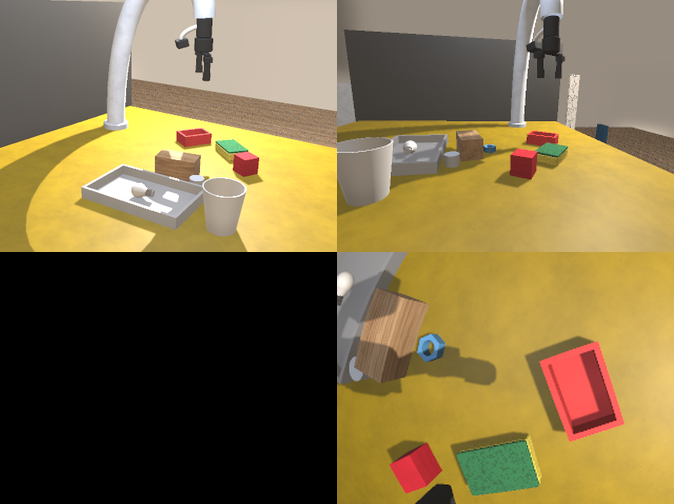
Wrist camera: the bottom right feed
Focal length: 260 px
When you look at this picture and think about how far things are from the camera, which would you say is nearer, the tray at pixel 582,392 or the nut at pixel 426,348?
the tray
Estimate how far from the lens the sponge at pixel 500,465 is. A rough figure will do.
approx. 31 centimetres
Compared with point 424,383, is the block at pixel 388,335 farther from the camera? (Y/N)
N
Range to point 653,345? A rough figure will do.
approx. 27 centimetres
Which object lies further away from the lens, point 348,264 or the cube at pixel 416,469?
point 348,264
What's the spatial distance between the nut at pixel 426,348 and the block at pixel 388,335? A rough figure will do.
approx. 6 centimetres
